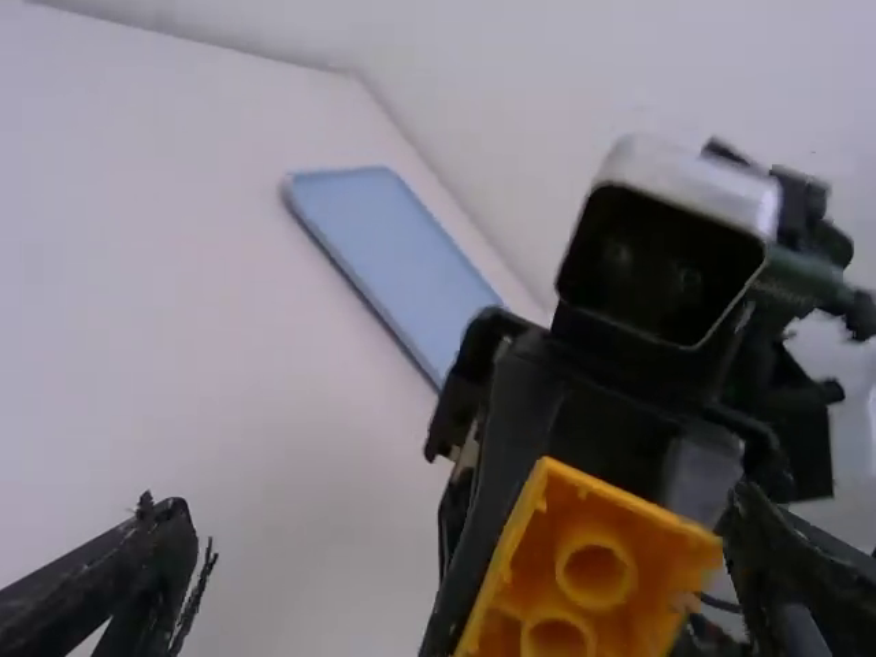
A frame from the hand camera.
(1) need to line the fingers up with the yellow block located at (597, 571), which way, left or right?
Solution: right
